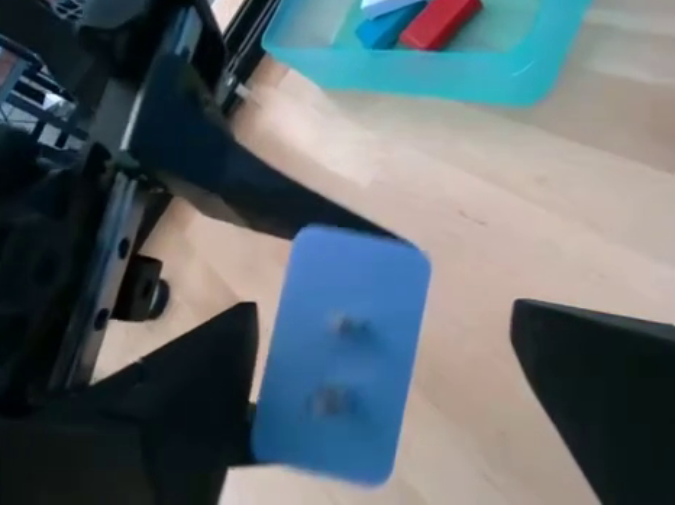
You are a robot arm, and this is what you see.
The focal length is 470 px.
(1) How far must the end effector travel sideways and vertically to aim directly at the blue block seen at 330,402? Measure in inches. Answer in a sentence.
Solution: The offset is 0.5 in left and 0.2 in down.
